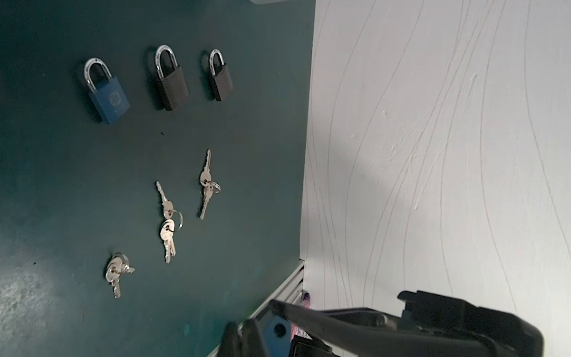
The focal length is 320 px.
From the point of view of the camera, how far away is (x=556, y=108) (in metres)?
0.636

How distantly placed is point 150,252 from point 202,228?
83 mm

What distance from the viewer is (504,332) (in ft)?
0.502

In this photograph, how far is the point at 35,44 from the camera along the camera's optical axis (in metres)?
0.167

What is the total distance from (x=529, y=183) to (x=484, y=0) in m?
0.332

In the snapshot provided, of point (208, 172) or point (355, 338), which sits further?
point (208, 172)

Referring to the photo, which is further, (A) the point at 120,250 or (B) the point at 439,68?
(B) the point at 439,68

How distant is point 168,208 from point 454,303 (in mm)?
233

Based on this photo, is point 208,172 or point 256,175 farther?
point 256,175

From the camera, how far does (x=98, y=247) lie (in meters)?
0.228

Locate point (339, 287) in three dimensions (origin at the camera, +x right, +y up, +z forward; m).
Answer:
(0.116, -0.231, 0.781)

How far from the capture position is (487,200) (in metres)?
0.676

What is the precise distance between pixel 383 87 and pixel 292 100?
0.756 ft

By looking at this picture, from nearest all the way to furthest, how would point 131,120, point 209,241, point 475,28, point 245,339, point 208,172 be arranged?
point 245,339 → point 131,120 → point 208,172 → point 209,241 → point 475,28

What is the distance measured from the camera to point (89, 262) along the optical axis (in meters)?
0.222

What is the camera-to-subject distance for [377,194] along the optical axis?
740 mm

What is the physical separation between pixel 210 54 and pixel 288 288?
50.9 centimetres

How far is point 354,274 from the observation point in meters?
0.767

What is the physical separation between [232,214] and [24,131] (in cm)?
28.2

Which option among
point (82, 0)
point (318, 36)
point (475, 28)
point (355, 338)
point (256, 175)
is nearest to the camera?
point (355, 338)

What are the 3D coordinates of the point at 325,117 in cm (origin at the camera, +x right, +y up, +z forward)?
(8.7, 13.5, 76.5)

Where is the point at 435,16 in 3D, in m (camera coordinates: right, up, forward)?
(0.296, 0.308, 0.682)

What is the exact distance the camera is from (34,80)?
0.169 meters
